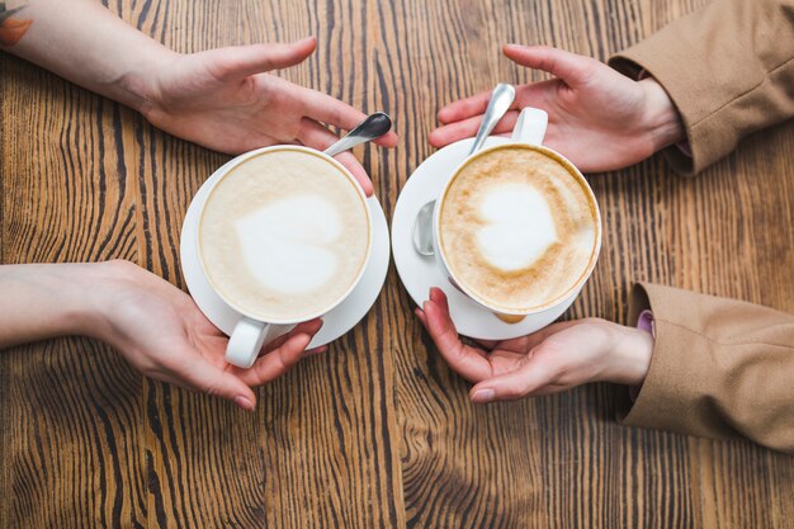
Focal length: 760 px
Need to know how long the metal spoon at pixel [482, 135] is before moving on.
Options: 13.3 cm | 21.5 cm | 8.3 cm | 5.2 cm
13.3 cm
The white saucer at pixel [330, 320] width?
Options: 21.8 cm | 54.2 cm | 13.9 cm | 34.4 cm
13.9 cm
